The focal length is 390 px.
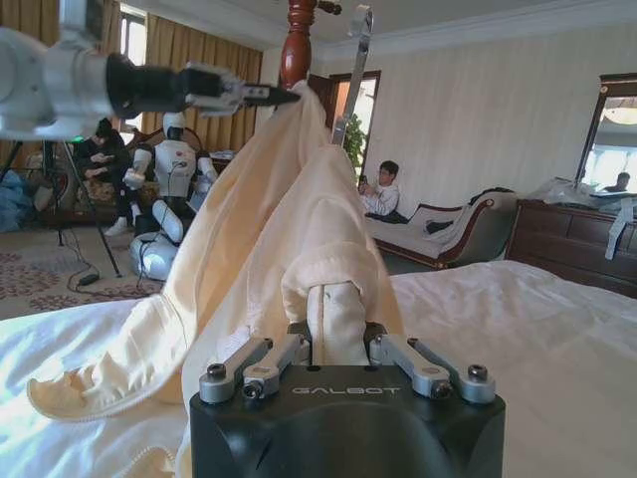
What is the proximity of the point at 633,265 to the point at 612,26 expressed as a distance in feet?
6.179

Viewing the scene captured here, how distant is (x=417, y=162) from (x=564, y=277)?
79.53 inches

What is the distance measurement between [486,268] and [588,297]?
33.9 centimetres

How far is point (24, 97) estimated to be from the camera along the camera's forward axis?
1.231 feet

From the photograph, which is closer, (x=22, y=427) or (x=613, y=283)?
(x=22, y=427)

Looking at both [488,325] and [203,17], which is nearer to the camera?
[488,325]

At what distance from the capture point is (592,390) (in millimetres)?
672

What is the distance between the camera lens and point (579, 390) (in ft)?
2.182

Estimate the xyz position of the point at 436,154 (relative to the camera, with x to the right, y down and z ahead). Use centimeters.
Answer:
(131.2, -92.7, 416.2)

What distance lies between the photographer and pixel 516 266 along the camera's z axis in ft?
5.236

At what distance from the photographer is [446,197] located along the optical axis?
4078 mm

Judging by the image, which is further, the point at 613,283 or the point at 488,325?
the point at 613,283

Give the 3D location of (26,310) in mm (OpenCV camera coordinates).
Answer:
(-1399, 335, 1878)

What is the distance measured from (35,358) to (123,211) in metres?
3.357

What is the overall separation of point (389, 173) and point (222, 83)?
429.9 centimetres

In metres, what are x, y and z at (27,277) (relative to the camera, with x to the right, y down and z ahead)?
(-1.664, 0.209, 2.243)

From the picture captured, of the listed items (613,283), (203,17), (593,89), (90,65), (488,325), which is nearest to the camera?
(90,65)

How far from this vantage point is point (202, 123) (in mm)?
5188

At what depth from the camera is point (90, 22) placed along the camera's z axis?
1.279ft

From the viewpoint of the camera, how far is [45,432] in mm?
428

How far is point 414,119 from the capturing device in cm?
438.1

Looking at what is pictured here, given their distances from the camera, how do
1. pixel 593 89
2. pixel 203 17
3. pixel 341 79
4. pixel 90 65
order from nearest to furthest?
pixel 90 65 → pixel 593 89 → pixel 203 17 → pixel 341 79

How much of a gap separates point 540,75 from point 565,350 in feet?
11.021
